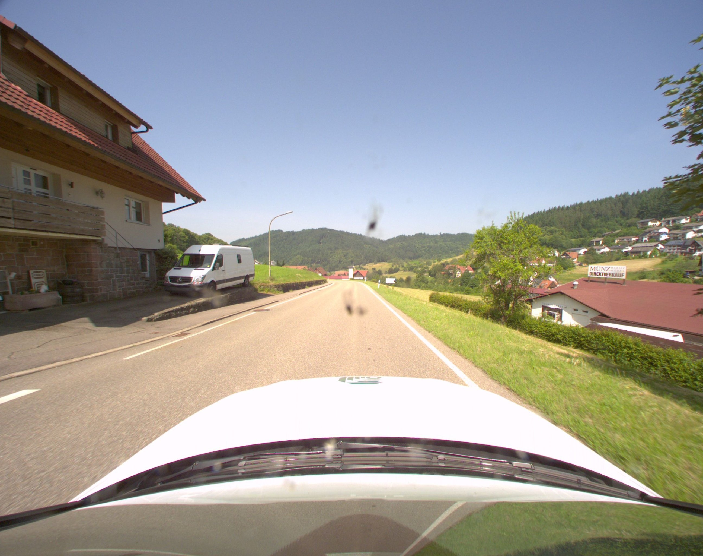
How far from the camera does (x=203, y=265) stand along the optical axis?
12811 mm

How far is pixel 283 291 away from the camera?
78.5 feet

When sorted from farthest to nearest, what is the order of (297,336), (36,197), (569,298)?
(569,298), (36,197), (297,336)

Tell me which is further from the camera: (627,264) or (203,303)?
(627,264)

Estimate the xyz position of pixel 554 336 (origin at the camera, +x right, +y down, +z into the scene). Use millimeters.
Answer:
(14652, 4384, 19497)

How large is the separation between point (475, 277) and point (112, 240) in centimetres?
1992

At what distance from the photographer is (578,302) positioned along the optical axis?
29194mm

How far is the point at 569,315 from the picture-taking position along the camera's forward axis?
30109 millimetres

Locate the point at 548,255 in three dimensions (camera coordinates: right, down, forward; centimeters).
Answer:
(1333, -146, 1828)

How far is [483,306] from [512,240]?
11.0 metres

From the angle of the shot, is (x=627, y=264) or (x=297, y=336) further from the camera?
(x=627, y=264)

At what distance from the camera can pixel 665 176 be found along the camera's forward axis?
3609 mm

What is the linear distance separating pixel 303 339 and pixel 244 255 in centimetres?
1251

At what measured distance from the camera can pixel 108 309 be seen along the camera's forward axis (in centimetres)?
923

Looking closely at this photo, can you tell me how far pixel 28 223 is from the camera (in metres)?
7.51

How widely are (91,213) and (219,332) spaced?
725 centimetres

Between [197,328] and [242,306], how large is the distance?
17.1 ft

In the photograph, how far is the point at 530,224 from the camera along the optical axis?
18653 mm

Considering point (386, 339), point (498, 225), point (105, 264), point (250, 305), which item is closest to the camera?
point (386, 339)

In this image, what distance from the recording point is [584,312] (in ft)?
94.1

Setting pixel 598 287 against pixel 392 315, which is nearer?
pixel 392 315

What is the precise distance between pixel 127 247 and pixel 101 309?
5.07 meters

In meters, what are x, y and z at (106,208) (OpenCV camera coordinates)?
(-11.02, -2.96, 11.57)
